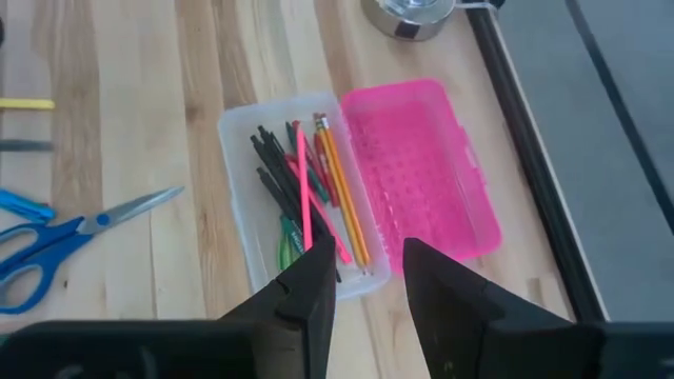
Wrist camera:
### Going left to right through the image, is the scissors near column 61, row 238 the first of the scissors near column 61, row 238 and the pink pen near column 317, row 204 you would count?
yes

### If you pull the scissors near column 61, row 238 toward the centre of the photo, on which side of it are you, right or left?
right

